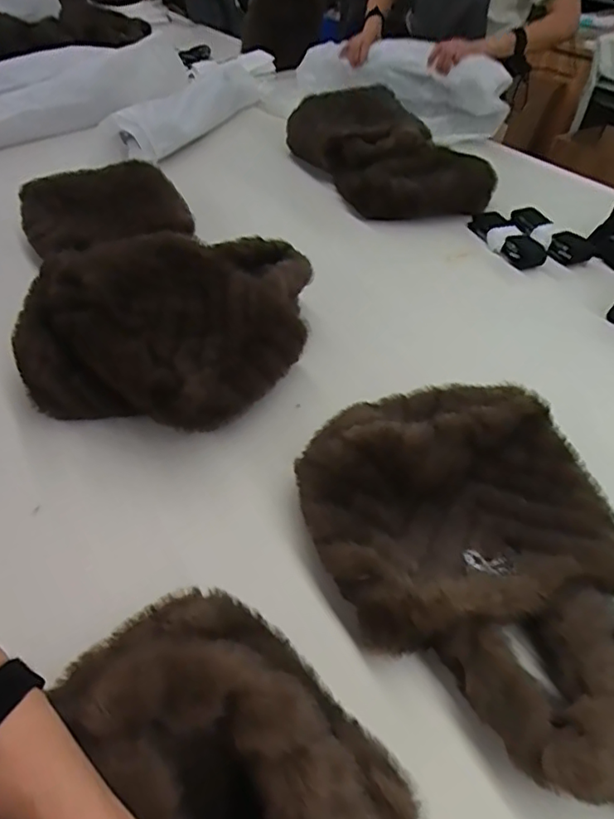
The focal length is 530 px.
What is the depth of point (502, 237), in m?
0.987
